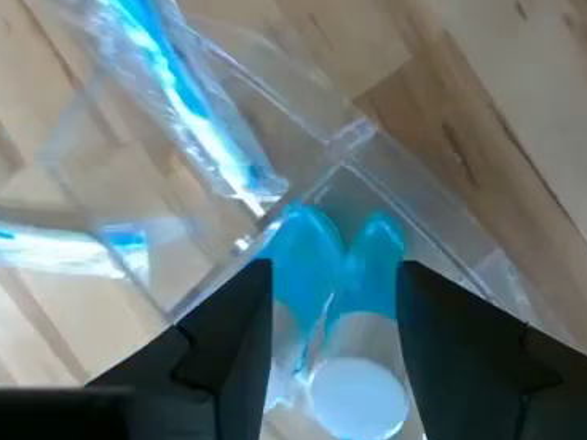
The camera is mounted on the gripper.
Given the white tube located at (353, 389) and the spot at pixel (99, 169), the farther one from the lens is the spot at pixel (99, 169).
In the depth comparison of the container located at (305, 214) and the spot at pixel (86, 311), the closer one is the container located at (305, 214).
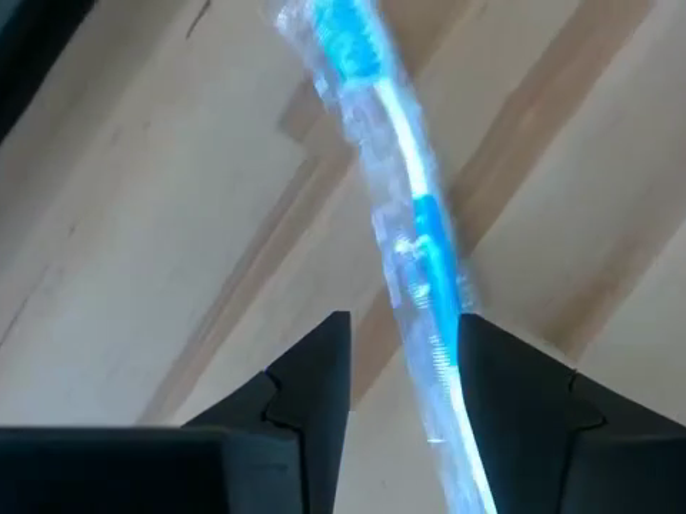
In the depth comparison of the spot at pixel (36, 94) and the spot at pixel (658, 100), the closer one is the spot at pixel (658, 100).
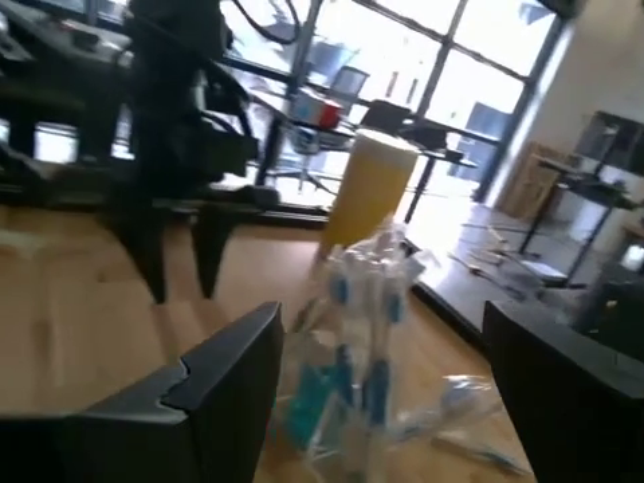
In the depth comparison of the spot at pixel (252, 238) and the container located at (361, 334), the closer one is the container located at (361, 334).
